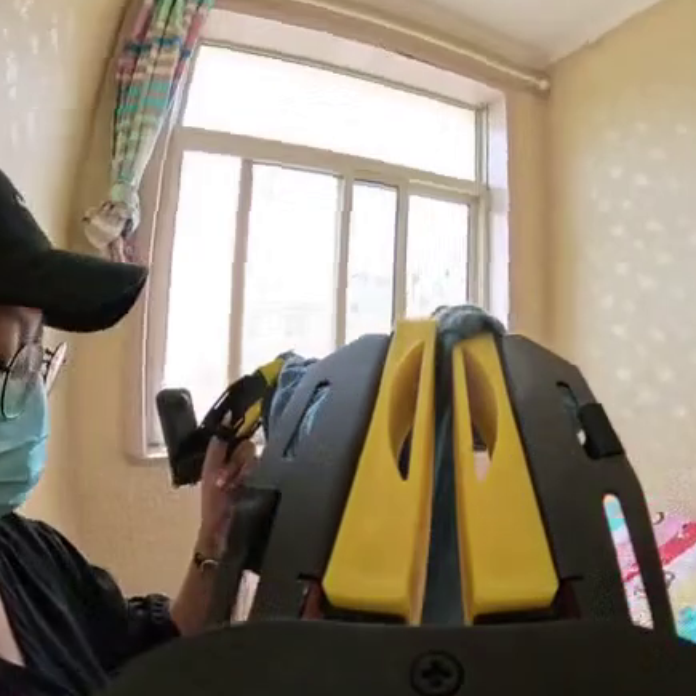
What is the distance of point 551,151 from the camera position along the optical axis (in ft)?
7.746

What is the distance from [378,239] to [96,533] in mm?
2010

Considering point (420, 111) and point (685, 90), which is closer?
point (685, 90)

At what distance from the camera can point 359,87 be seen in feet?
7.640

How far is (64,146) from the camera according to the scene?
1525mm

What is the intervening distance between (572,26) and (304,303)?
217.6cm

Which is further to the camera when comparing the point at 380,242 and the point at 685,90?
the point at 380,242

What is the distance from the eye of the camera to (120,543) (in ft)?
6.092

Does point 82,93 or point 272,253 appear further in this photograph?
point 272,253

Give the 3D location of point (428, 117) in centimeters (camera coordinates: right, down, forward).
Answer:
(43.9, -138.7, 245.9)

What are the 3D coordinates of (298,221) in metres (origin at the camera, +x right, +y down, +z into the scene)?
(-0.265, -0.635, 2.240)

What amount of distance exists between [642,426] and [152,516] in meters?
2.310

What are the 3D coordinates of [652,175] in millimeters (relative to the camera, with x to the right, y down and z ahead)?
(1429, -841, 1717)

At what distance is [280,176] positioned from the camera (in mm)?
2216

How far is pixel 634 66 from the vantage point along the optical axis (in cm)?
172.9

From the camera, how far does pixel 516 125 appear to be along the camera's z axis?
2362mm

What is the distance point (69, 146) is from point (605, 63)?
269.4 centimetres

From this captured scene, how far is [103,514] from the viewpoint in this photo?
6.043 ft

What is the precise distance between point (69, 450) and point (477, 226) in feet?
8.012

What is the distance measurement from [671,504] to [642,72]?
85.26 inches

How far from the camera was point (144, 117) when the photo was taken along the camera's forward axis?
5.434 ft
